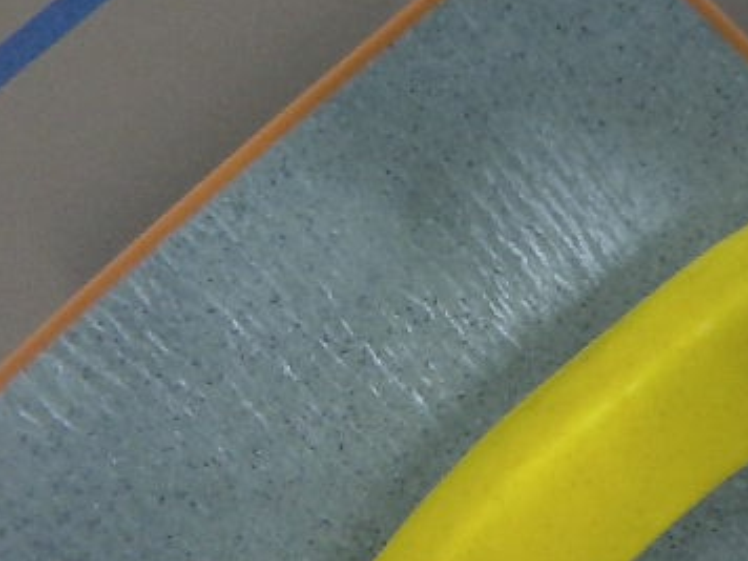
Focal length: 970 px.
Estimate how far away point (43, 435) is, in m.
0.203
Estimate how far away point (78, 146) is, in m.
0.274
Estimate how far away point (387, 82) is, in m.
0.215
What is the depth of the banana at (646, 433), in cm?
19.2
